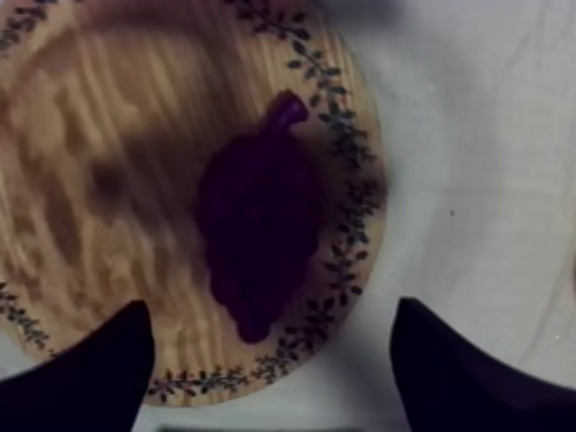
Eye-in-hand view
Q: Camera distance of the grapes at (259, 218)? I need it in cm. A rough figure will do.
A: Approximately 21 centimetres
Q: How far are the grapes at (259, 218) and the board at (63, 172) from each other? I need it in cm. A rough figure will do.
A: Approximately 14 centimetres
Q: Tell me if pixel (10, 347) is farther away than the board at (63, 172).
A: Yes
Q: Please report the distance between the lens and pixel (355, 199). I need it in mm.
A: Approximately 243 millimetres
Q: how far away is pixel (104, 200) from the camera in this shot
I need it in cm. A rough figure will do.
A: Approximately 26 centimetres
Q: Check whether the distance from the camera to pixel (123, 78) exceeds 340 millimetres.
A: No
